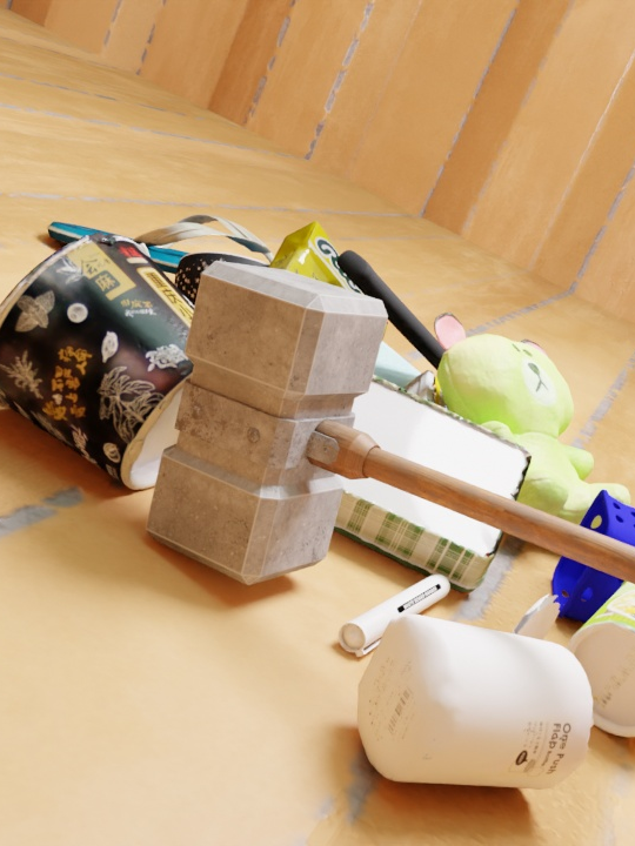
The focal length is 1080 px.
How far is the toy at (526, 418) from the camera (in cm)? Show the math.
Opposite edges: (439, 316), (591, 505)
True span parallel to the image plane: about 20.6 cm
Apparent span = sqrt((591 - 439)^2 + (505 - 316)^2) = 243 px
Distance from the camera = focal length * true span / apparent span = 1080 * 20.6 / 243 = 91.6 cm
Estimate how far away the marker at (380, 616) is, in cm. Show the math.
Opposite edges: (341, 649), (444, 576)
True span parallel to the image plane: about 7.7 cm
Apparent span = sqrt((444 - 341)^2 + (649 - 576)^2) = 126 px
Distance from the camera = focal length * true span / apparent span = 1080 * 7.7 / 126 = 66.0 cm
